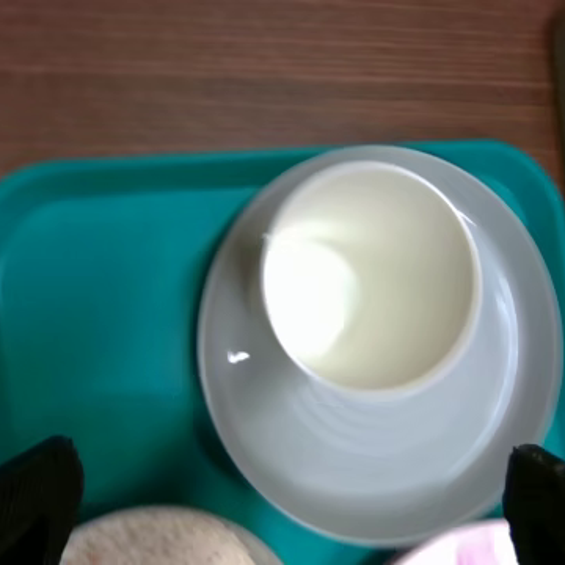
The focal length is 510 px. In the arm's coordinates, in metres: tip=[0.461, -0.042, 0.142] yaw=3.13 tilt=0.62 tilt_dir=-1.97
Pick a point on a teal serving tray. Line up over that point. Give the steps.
Teal serving tray: pixel (85, 240)
Spot straight below the gripper: (212, 394)
Error right in the picture ≈ -0.057 m
Error up in the picture ≈ 0.067 m
Picture right, in the arm's axes = (cos(yaw), sin(yaw)) = (cos(3.13), sin(3.13)) = (-1.000, 0.012)
Picture up, in the arm's axes = (-sin(yaw), cos(yaw)) = (-0.012, -1.000)
Move = error right × picture right + error up × picture up = -0.057 × (-1.000, 0.012) + 0.067 × (-0.012, -1.000) = (0.056, -0.068) m
Goal = tip + move = (0.461, -0.042) + (0.056, -0.068) = (0.517, -0.110) m
Length of the move = √(0.056² + (-0.068)²) = 0.088 m
Lined up to begin with (within 0.02 m)? 0.088 ≥ 0.02, so no
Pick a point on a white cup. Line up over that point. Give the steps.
White cup: pixel (379, 229)
Spot straight below the gripper: (212, 394)
Error right in the picture ≈ 0.052 m
Error up in the picture ≈ 0.064 m
Picture right, in the arm's axes = (cos(yaw), sin(yaw)) = (cos(3.13), sin(3.13)) = (-1.000, 0.012)
Picture up, in the arm's axes = (-sin(yaw), cos(yaw)) = (-0.012, -1.000)
Move = error right × picture right + error up × picture up = 0.052 × (-1.000, 0.012) + 0.064 × (-0.012, -1.000) = (-0.053, -0.063) m
Goal = tip + move = (0.461, -0.042) + (-0.053, -0.063) = (0.408, -0.105) m
Length of the move = √((-0.053)² + (-0.063)²) = 0.082 m
Lined up to begin with (within 0.02 m)? 0.082 ≥ 0.02, so no
